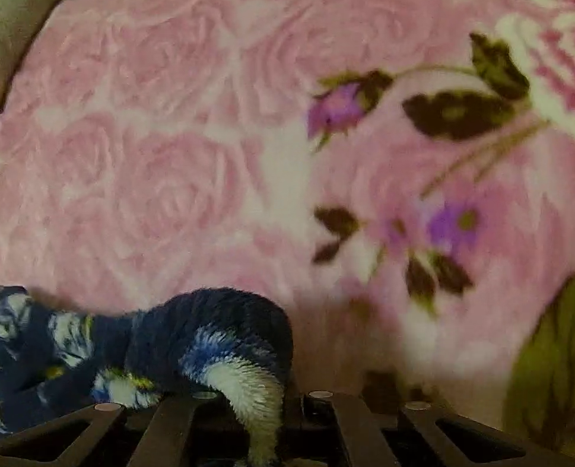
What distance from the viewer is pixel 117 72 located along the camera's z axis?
14.22 inches

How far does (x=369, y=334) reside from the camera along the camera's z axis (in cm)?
18.1

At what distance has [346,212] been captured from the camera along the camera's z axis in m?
0.204

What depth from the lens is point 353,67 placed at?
22.8 centimetres

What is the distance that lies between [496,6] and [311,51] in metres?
0.110

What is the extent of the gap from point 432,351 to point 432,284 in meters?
0.027

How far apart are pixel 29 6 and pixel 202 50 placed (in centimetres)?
42.7

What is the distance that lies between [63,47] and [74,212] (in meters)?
0.265

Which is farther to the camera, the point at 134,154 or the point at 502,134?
the point at 134,154

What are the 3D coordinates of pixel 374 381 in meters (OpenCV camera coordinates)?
(0.036, 0.060, 0.174)

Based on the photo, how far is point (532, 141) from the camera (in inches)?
6.58

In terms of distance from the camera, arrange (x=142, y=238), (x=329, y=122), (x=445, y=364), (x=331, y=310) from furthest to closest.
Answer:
(x=142, y=238)
(x=329, y=122)
(x=331, y=310)
(x=445, y=364)

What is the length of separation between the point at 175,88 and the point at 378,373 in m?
0.241

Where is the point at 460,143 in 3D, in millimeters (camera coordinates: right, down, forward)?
(76, -40, 184)

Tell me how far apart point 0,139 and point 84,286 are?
34.7cm

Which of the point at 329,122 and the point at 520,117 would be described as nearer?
the point at 520,117

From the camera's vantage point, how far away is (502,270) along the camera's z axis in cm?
16.0

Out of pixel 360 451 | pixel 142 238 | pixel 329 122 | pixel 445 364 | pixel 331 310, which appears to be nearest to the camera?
pixel 360 451

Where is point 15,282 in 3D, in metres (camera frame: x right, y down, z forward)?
(-0.256, 0.042, 0.361)

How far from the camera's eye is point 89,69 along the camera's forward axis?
396mm

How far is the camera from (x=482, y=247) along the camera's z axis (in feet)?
0.548

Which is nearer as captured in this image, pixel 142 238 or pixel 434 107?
pixel 434 107

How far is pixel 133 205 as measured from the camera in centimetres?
29.1
